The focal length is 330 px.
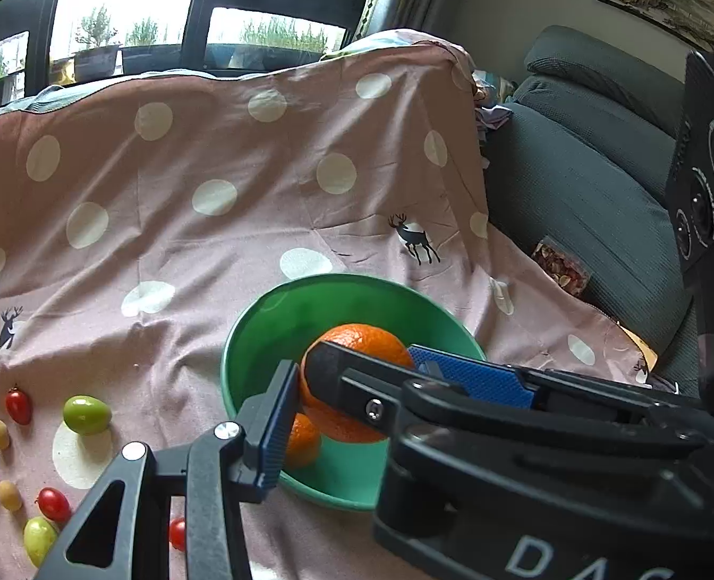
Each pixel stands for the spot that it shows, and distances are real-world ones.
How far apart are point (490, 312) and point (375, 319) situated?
0.661ft

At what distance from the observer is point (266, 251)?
0.41m

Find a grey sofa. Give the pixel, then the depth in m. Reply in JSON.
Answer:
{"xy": [585, 169], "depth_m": 0.566}

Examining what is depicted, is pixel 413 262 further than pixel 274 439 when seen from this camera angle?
Yes

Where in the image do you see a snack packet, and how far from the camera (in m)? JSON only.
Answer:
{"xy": [560, 268], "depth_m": 0.515}

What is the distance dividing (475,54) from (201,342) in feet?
4.26

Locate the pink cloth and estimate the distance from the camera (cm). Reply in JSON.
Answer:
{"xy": [203, 163], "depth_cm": 43.3}

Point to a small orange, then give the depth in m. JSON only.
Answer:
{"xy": [304, 440], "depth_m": 0.212}

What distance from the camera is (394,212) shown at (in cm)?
52.3

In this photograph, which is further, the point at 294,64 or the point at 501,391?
the point at 294,64

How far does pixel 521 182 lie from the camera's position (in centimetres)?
61.4

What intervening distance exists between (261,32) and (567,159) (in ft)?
3.75

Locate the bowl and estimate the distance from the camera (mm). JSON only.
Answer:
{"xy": [277, 323], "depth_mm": 278}

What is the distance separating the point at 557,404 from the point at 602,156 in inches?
31.31

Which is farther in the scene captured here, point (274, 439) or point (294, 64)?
point (294, 64)

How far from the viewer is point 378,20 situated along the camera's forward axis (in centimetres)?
84.6

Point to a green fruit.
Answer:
[86, 414]

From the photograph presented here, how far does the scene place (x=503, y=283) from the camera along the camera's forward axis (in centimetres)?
50.9

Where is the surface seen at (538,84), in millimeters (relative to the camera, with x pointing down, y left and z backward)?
(-602, -529, -702)

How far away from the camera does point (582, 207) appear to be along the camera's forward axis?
54.4 cm

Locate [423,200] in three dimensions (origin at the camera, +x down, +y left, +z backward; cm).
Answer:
(-15.3, -11.3, -53.7)

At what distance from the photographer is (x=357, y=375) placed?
0.08m

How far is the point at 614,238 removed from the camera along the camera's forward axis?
0.50 meters
